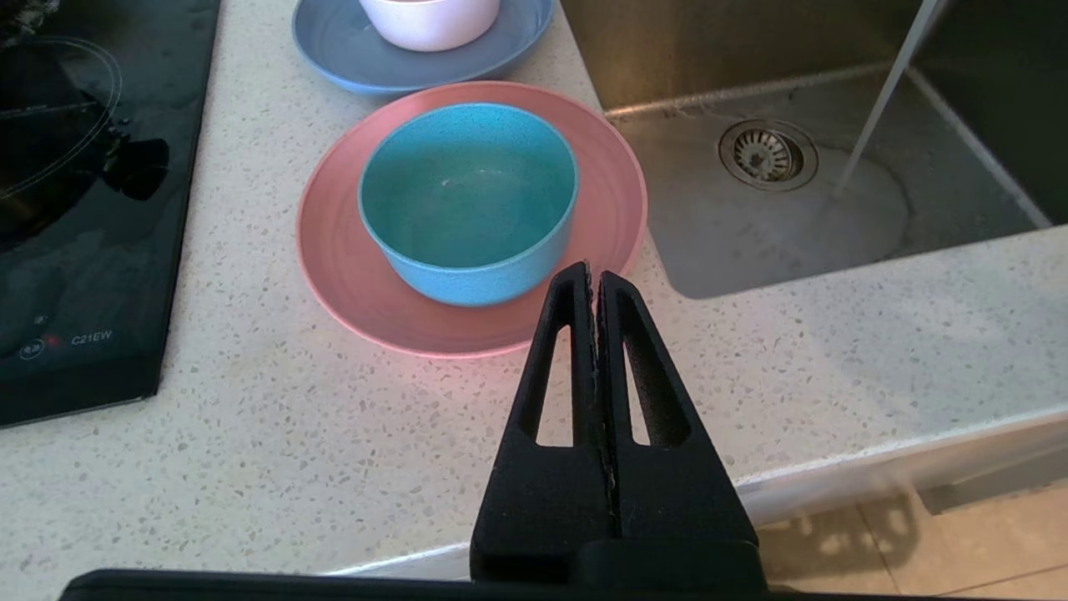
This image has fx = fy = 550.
Kindly provide the distance between the bowl located at <469, 180> and the strainer drain located at <765, 148>. [cm]
46.4 cm

What's the minimum gripper opening that fits around the strainer drain located at <765, 148> in cm?
11.0 cm

Which is the closer of the two, the black hob or the strainer drain located at <765, 148>?
the black hob

